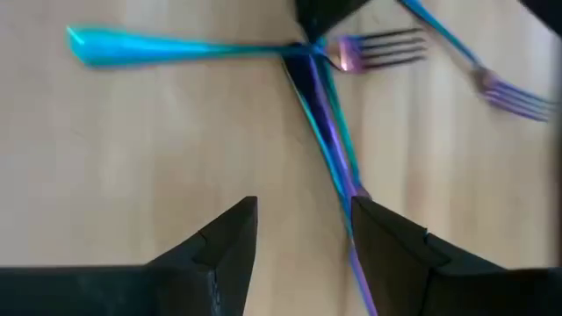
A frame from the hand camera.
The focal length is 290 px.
| the handle at (106, 47) in-plane TCP correction | left: 3.9 in; up: 2.4 in |
| depth reading for the handle at (106, 47) | 5.5 in |
